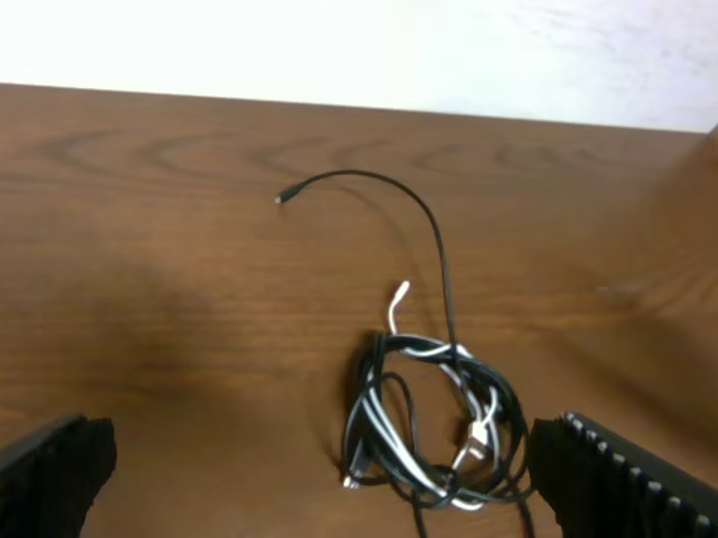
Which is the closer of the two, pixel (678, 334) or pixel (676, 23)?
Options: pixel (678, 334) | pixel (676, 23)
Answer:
pixel (678, 334)
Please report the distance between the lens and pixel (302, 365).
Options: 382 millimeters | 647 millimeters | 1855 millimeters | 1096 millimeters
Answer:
382 millimeters
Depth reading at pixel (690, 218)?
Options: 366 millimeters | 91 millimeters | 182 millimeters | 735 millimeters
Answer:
735 millimeters
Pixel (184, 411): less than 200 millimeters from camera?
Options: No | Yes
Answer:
No
